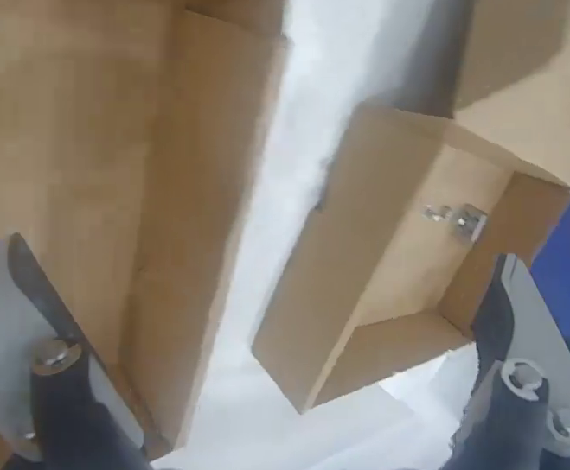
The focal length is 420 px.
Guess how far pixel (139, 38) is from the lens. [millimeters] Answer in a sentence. Pixel (139, 38) is at a depth of 166 mm.
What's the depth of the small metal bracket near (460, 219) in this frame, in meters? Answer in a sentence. In camera coordinates, the small metal bracket near (460, 219) has a depth of 0.442 m.
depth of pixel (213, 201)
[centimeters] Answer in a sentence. Pixel (213, 201) appears at a camera distance of 16.7 cm.
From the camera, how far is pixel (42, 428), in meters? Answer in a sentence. Pixel (42, 428) sits 0.074 m from the camera.
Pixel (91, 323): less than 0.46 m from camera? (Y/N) Y.
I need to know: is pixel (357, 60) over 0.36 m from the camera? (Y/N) N.
